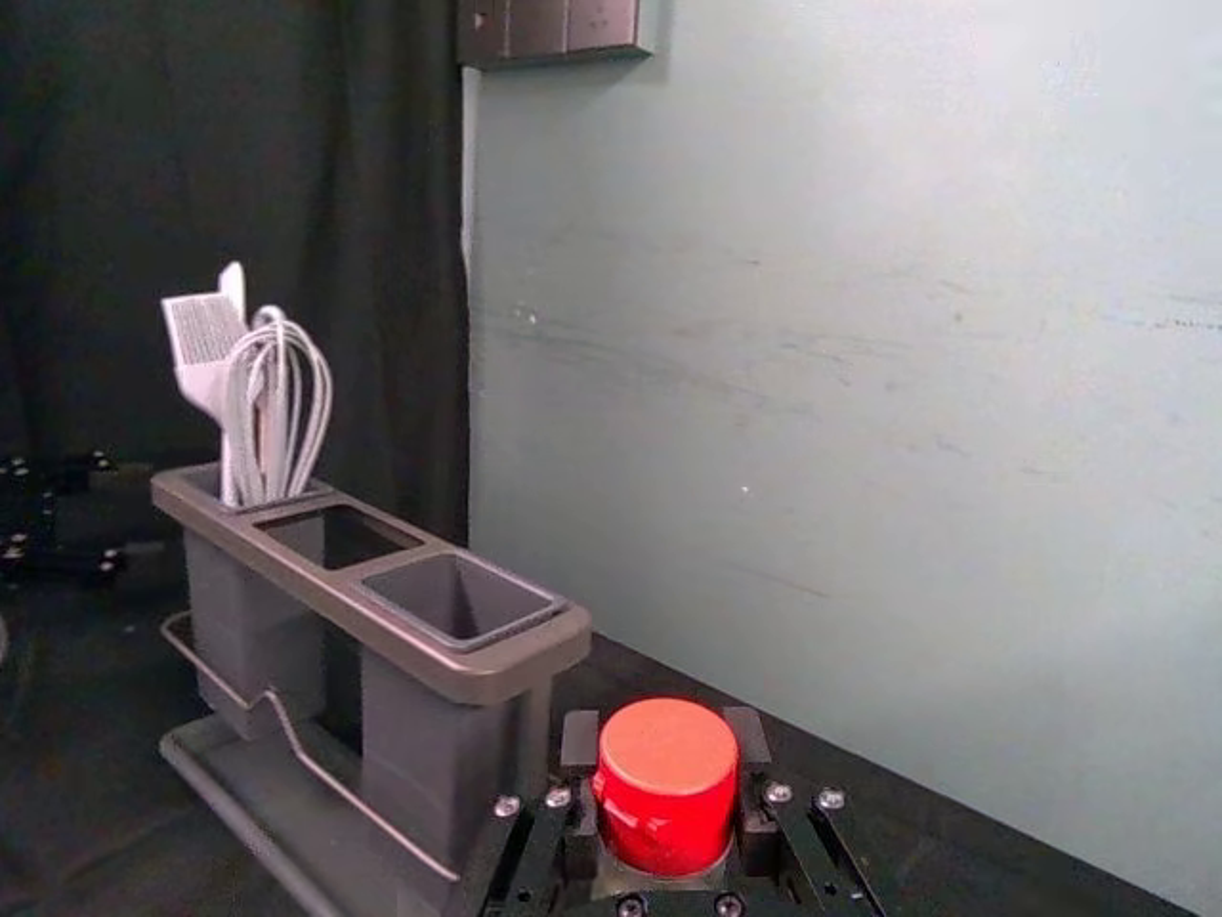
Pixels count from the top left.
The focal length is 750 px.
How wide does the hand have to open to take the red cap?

0.024 m

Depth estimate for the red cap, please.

0.132 m

